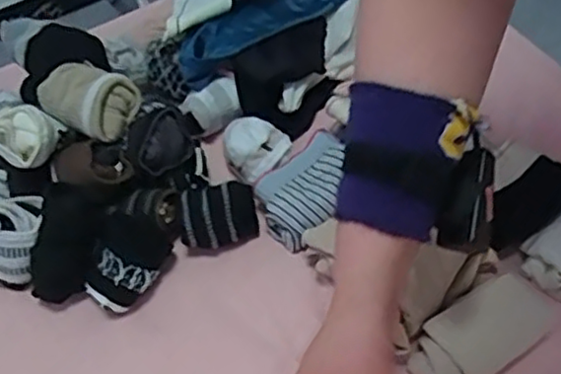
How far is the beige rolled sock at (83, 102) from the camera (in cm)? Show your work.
Endpoints: (45, 79), (132, 121)
Actual size ≈ 9.0 cm
Size in pixels = sqrt((132 - 45)^2 + (121 - 79)^2) = 97 px
Focal length ≈ 670 px
Depth = focal length * actual size / size in pixels = 670 * 9.0 / 97 = 62.2 cm
